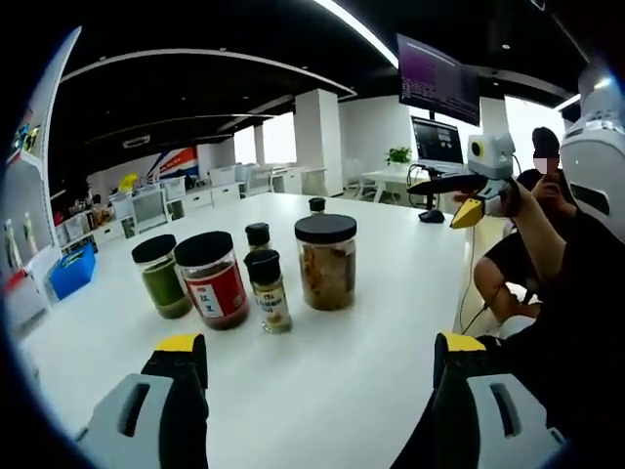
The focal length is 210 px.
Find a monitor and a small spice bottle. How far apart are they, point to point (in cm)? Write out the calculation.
Monitor: at (437, 83), depth: about 63.0 cm
Small spice bottle: at (264, 261), depth: about 21.7 cm
Difference in the image plane: about 94.9 cm
Depth difference = 63.0 - 21.7 = 41.3 cm
Straight-line distance = sqrt(difference in the image plane^2 + depth difference^2) = sqrt(94.9^2 + 41.3^2) = 103.5 cm
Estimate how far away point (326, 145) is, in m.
4.037
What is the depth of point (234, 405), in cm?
14.8
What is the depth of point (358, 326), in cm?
25.7
